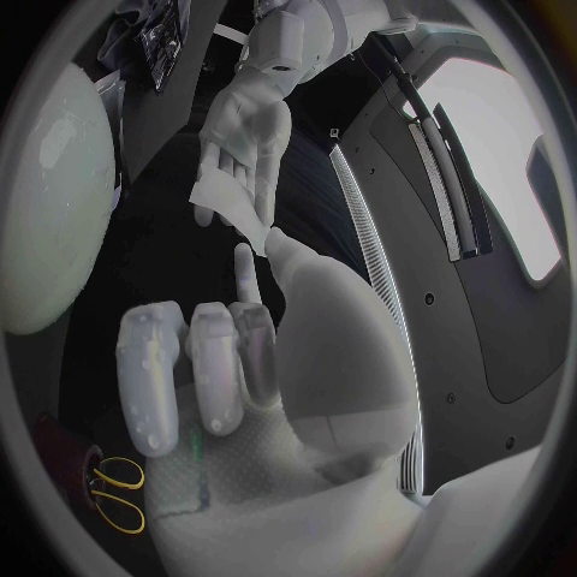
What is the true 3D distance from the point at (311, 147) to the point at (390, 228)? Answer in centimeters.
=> 163.0 cm
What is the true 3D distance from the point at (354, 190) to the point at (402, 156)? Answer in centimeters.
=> 70.7 cm
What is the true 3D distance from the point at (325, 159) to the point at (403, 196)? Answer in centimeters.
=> 146.8 cm
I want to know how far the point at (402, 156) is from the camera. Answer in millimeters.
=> 1241 mm
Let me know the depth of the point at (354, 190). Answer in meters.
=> 1.844 m
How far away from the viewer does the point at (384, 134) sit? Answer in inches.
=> 57.0 in
